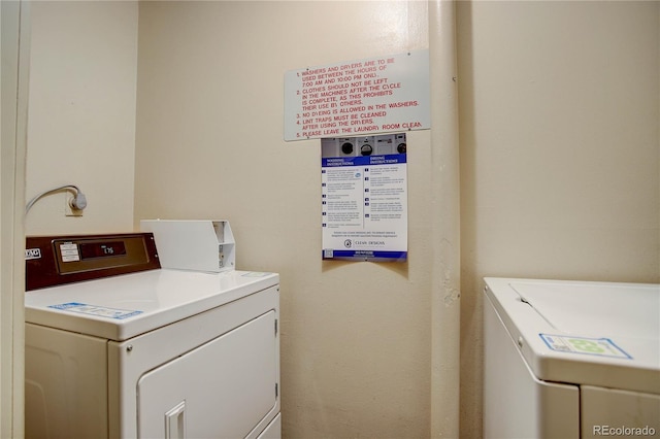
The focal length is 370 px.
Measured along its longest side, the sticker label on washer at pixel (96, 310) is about 20 centimeters.
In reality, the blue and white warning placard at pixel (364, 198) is 29 centimeters wide.
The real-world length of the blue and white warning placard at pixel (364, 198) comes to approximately 42 centimeters.
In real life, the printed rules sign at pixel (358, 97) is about 50 centimeters long.
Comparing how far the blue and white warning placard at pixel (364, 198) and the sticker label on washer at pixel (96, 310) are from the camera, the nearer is the sticker label on washer.
